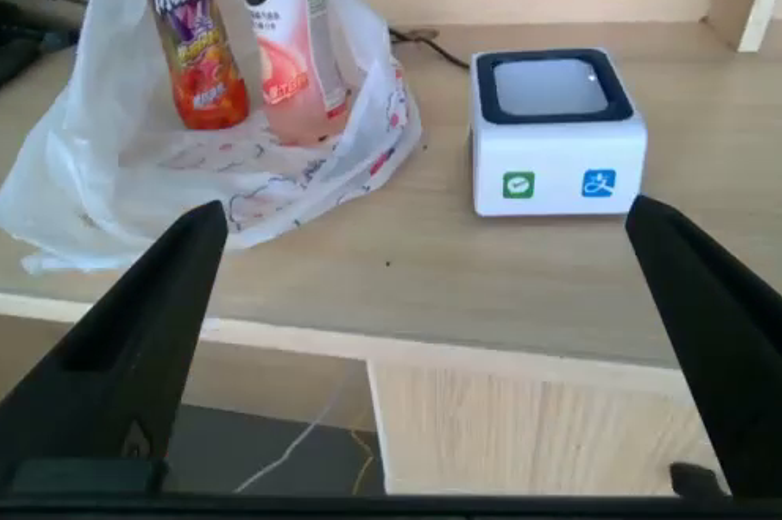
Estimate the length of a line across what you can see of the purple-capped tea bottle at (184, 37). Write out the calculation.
Real size ≈ 5.0 cm
Edge pixels: (163, 45), (223, 25)
Size in pixels = √((223 - 163)² + (45 - 25)²) = 63 px
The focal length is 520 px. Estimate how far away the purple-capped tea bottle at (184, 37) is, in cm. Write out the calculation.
Distance from the camera = focal length · real size / size in pixels = 520 · 5.0 / 63 = 41.3 cm
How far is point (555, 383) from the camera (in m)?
0.27
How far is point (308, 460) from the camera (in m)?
1.17
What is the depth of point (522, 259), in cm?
30.7
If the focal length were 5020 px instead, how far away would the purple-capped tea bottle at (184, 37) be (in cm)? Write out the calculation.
Distance from the camera = focal length · real size / size in pixels = 5020 · 5.0 / 63 = 398.4 cm
